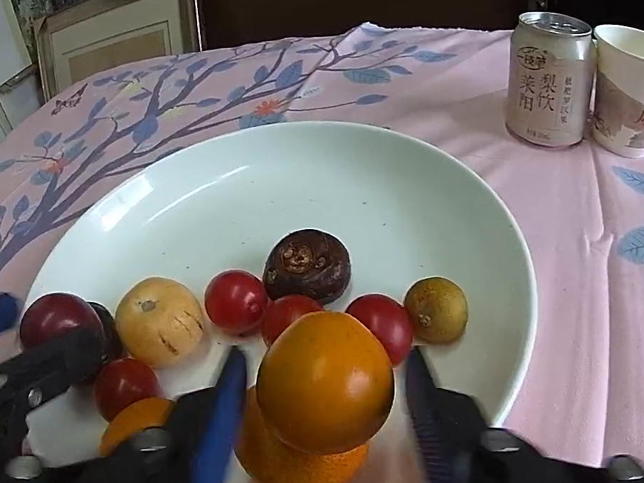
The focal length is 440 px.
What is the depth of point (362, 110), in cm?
34.9
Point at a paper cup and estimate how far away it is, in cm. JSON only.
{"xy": [637, 66], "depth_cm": 21.1}
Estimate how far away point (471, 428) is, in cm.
8.1
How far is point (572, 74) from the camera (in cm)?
24.2
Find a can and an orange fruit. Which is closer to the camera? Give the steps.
Can: at (551, 47), depth ≈ 23.7 cm
Orange fruit: at (326, 386), depth ≈ 10.1 cm
Comparison: 10.1 < 23.7
Closer: orange fruit
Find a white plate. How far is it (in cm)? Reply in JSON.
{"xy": [409, 213], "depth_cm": 24.1}
